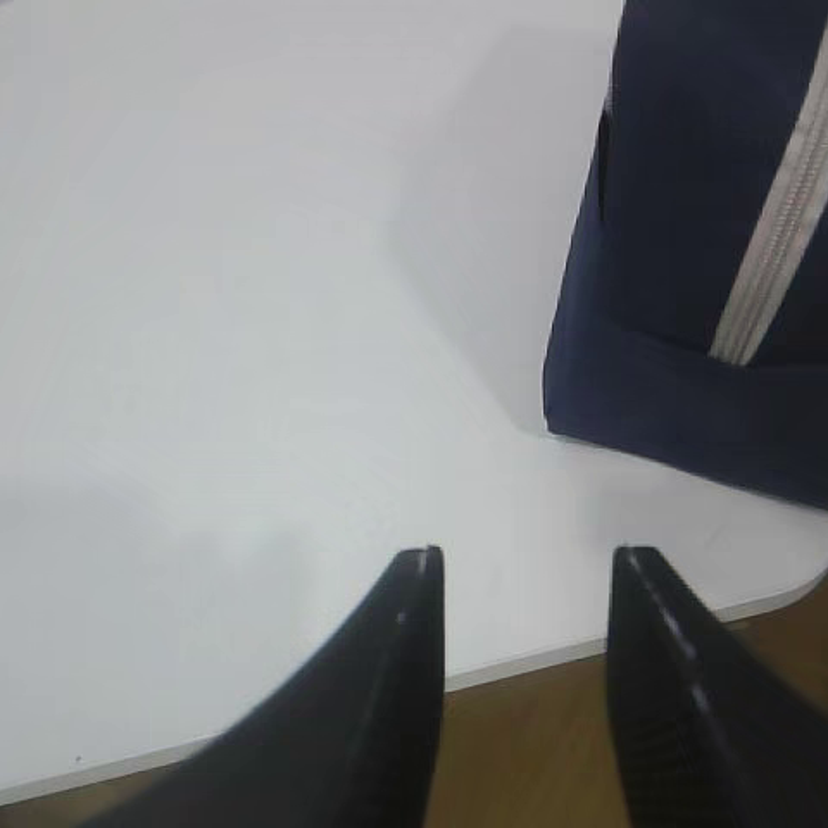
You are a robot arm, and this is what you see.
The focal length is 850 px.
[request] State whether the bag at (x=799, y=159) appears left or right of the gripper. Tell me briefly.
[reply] Right!
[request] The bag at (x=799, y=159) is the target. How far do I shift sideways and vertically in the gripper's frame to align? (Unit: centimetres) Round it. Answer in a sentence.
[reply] Move the gripper 8 cm to the right and 5 cm up.
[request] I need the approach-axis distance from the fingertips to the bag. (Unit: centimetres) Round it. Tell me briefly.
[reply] Something like 14 cm.
